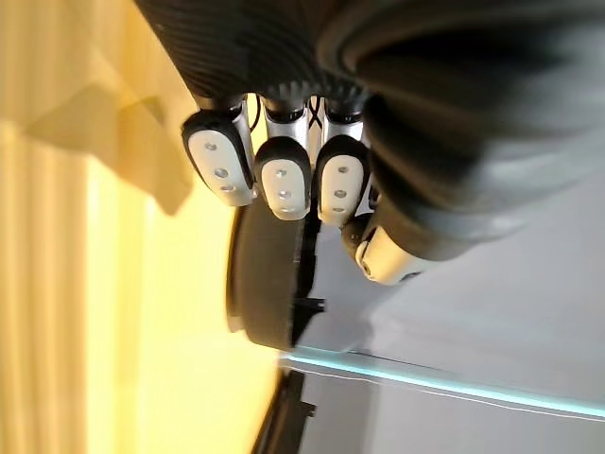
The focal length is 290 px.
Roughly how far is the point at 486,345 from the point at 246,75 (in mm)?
903

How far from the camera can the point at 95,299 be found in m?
0.107

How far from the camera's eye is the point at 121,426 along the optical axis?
0.117 m

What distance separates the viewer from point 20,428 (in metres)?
0.106

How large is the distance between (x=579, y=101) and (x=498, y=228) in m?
0.028

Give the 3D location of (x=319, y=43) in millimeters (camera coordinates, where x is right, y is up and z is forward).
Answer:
(2, 41, 61)

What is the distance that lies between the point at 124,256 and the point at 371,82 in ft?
0.339

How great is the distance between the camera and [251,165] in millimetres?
113

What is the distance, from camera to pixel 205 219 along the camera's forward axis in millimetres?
161

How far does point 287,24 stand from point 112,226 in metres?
0.091

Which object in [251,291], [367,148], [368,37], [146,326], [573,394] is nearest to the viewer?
[368,37]

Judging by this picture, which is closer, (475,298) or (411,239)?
(411,239)

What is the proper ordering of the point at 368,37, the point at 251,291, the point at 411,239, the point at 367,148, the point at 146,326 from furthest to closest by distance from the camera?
the point at 251,291, the point at 146,326, the point at 367,148, the point at 411,239, the point at 368,37

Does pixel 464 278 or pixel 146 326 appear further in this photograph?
pixel 464 278

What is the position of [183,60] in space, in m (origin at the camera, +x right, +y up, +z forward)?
(-0.034, 0.046, 0.076)

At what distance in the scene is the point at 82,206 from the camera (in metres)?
0.101

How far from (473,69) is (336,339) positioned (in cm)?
85.3

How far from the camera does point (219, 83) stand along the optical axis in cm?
8.1

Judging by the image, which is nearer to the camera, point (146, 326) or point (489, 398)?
point (146, 326)

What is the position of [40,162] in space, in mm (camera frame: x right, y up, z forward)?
(-92, 25, 96)

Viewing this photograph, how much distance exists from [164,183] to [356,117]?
0.269 feet

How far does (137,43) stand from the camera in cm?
9.8

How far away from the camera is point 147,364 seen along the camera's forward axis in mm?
126
